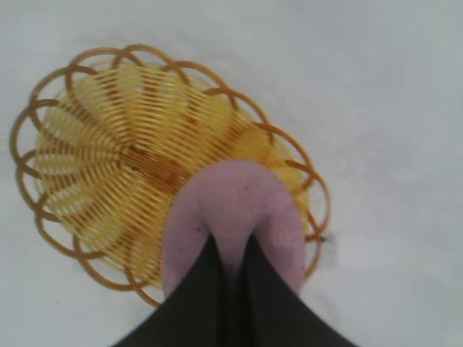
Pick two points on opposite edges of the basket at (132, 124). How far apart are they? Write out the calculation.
Real size ≈ 14.5 cm
Edges: (95, 279), (241, 94)
Size in pixels = √((241 - 95)² + (279 - 94)²) = 236 px
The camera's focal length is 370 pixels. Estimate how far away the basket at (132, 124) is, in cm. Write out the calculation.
Distance from the camera = focal length · real size / size in pixels = 370 · 14.5 / 236 = 22.7 cm
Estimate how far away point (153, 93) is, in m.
0.22
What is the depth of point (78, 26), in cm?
23.4
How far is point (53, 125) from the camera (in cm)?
21.4
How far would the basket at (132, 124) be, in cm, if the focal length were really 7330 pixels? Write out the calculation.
Distance from the camera = focal length · real size / size in pixels = 7330 · 14.5 / 236 = 450.4 cm
